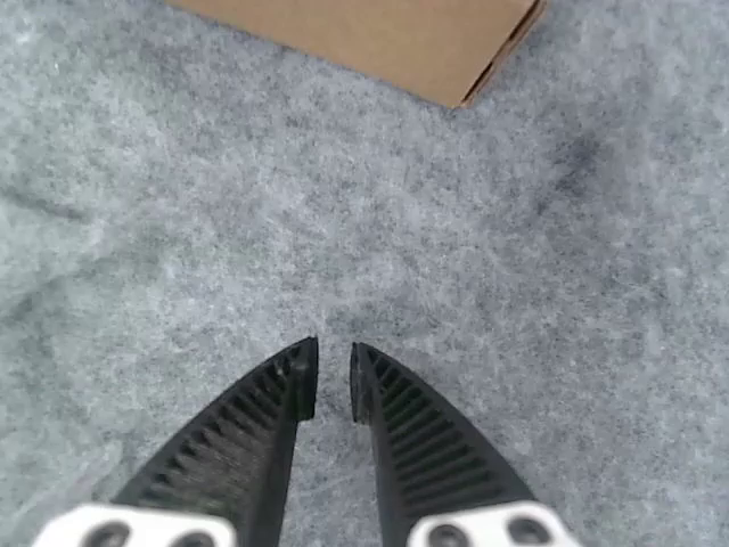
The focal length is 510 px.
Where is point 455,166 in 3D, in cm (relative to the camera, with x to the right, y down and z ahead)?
(2.3, -3.1, 15.0)

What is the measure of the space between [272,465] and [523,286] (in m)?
0.090

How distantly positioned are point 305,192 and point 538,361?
0.271 ft

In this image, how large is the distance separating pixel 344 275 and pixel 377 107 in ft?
0.163

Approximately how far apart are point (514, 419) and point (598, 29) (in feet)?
0.397

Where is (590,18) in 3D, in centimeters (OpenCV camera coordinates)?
(6.6, -7.9, 15.9)

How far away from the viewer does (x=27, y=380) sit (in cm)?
13.0

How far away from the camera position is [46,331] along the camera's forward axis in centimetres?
13.2

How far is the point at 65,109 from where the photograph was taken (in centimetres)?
13.7

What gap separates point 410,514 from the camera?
80 millimetres

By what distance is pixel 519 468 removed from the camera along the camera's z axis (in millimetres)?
145

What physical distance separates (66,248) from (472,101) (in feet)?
0.389

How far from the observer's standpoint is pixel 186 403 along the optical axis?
135 mm

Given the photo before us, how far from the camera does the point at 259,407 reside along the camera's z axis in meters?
0.103

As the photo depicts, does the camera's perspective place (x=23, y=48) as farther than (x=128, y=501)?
Yes

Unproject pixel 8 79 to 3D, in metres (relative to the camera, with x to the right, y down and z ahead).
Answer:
(-0.098, -0.052, 0.137)

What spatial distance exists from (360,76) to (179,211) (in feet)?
0.210

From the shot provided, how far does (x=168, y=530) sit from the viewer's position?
0.070m

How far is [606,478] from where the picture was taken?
149 millimetres

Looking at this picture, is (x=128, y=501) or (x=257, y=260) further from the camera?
(x=257, y=260)
